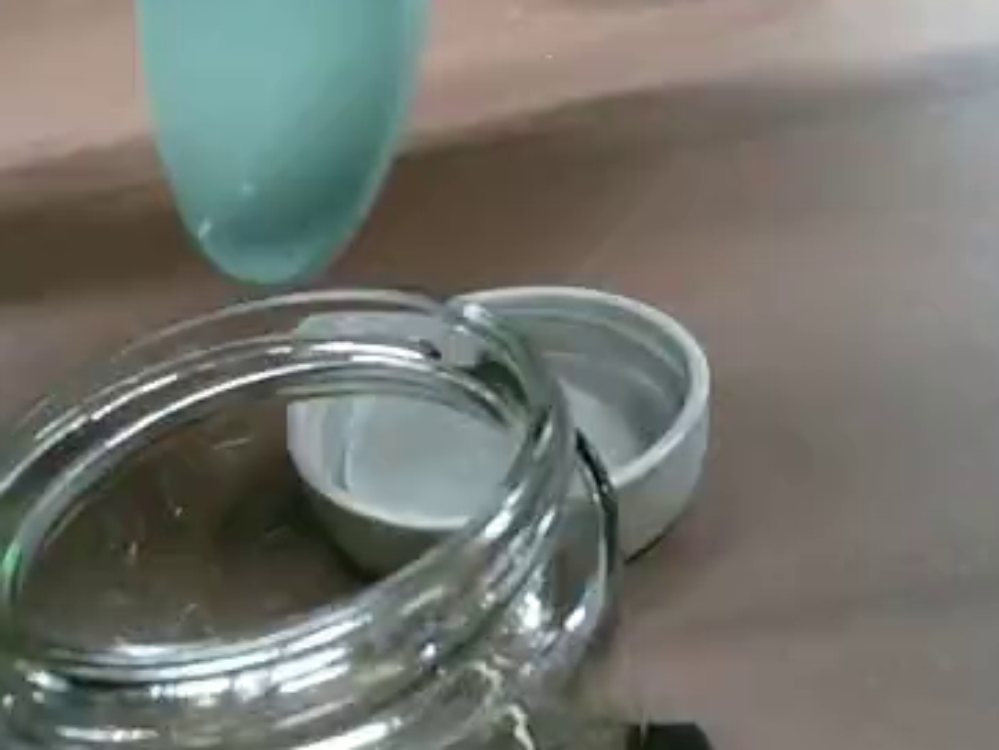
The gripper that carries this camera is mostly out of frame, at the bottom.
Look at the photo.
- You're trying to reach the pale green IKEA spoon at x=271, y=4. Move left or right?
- Left
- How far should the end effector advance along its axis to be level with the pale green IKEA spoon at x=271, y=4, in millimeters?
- About 74 millimetres
